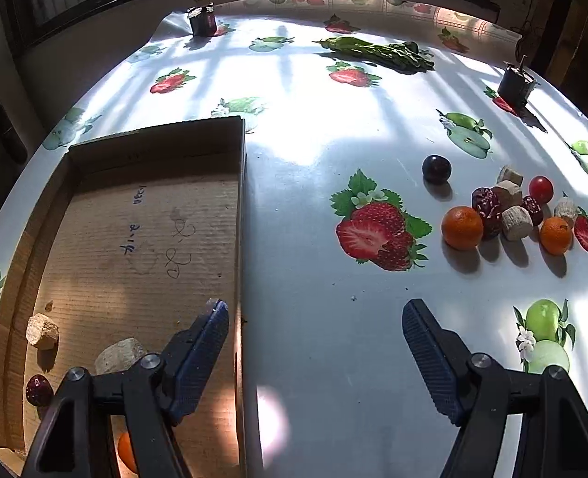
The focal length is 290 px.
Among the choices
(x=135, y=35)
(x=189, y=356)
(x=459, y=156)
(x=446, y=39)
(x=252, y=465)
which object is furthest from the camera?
(x=135, y=35)

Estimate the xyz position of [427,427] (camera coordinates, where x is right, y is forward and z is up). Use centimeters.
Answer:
(7.6, 12.8, -11.3)

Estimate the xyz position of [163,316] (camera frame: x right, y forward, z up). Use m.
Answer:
(-0.085, 0.167, -0.051)

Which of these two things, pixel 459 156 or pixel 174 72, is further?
pixel 174 72

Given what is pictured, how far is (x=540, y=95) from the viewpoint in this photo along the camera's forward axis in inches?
13.93

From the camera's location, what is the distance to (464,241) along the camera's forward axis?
17.9cm

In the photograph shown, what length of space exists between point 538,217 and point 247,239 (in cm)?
25.4

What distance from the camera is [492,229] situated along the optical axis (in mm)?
180

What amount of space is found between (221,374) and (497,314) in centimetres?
18.8

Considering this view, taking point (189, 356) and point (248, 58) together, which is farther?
point (248, 58)

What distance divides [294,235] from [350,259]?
4.3cm

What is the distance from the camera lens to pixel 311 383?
149 millimetres

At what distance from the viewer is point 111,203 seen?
0.723ft

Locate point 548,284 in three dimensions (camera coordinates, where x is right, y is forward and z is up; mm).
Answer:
(214, 169, -43)

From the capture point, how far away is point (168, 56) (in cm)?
42.2

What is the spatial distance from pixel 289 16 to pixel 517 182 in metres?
0.573

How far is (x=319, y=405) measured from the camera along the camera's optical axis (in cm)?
14.2

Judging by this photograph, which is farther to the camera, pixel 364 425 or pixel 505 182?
pixel 505 182

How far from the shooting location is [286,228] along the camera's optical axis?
206 mm

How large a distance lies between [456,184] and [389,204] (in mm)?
78

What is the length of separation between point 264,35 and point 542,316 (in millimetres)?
606

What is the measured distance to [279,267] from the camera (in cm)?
19.0

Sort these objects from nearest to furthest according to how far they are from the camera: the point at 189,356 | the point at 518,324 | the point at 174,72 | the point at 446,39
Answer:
the point at 189,356 → the point at 518,324 → the point at 174,72 → the point at 446,39
